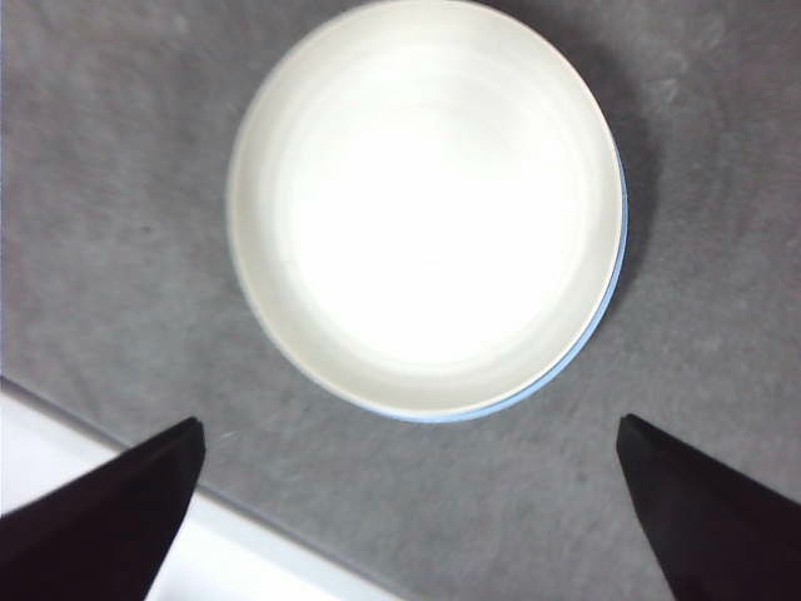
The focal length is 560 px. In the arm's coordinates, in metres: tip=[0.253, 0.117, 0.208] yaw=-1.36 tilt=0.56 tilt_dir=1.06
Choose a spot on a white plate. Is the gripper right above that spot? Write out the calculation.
White plate: pixel (427, 197)
Spot straight below the gripper: (556, 357)
Offset right in the image ~ -0.071 m
Offset up in the image ~ 0.083 m
Image right, in the arm's axes = (cos(yaw), sin(yaw)) = (cos(-1.36), sin(-1.36)) = (0.209, -0.978)
Image up, in the arm's axes = (-sin(yaw), cos(yaw)) = (0.978, 0.209)
Move = offset right * image right + offset up * image up = -0.071 * (0.209, -0.978) + 0.083 * (0.978, 0.209) = (0.066, 0.087) m
Target = tip + move = (0.253, 0.117) + (0.066, 0.087) = (0.319, 0.204) m
Distance to move = sqrt(0.066**2 + 0.087**2) = 0.109 m
Lined up (within 0.02 m)? 0.109 >= 0.02, so no
